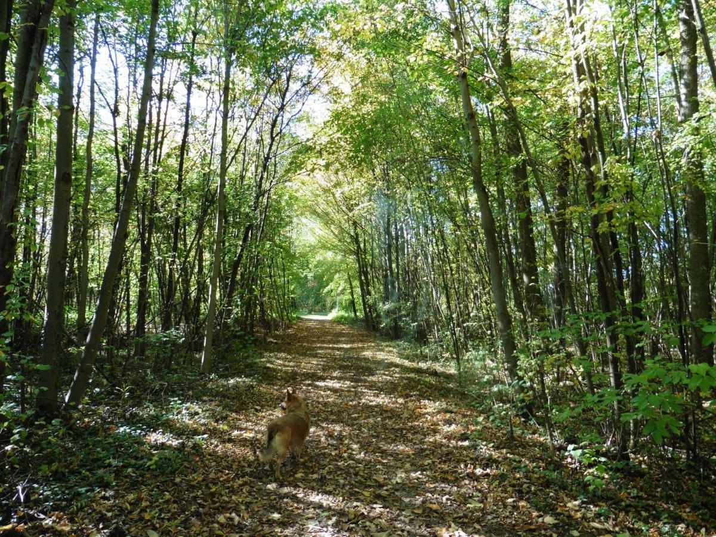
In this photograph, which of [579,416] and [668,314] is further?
[579,416]

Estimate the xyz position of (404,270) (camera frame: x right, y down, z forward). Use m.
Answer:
(1.80, 0.08, 15.44)

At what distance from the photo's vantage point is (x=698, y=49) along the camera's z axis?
6.30 meters

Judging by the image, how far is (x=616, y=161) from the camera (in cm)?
382

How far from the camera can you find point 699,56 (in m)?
5.88

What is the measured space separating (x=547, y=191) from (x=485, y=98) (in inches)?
81.8

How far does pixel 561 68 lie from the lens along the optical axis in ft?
14.3

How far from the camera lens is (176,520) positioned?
11.1ft

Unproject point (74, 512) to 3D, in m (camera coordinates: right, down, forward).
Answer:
(-2.28, 1.97, 3.20)

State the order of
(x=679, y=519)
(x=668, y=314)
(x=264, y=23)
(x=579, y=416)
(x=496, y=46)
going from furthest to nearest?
1. (x=264, y=23)
2. (x=496, y=46)
3. (x=579, y=416)
4. (x=668, y=314)
5. (x=679, y=519)

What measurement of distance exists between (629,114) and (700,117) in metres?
0.65

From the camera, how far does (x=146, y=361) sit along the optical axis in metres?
9.59

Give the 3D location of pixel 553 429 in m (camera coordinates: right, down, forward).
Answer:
(2.70, 2.23, 5.50)

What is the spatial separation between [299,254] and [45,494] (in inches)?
724

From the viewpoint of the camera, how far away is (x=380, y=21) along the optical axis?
19.0ft

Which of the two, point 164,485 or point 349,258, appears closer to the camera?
point 164,485

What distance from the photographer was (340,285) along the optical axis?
99.3 feet

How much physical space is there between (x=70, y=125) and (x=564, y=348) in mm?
6863

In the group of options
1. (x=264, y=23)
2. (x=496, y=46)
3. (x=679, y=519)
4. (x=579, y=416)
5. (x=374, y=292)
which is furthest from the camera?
(x=374, y=292)

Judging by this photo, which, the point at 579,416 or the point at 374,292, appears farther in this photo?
the point at 374,292

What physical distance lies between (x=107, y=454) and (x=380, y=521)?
2.99m

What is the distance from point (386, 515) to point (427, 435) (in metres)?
2.29

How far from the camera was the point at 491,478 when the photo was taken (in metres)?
4.45
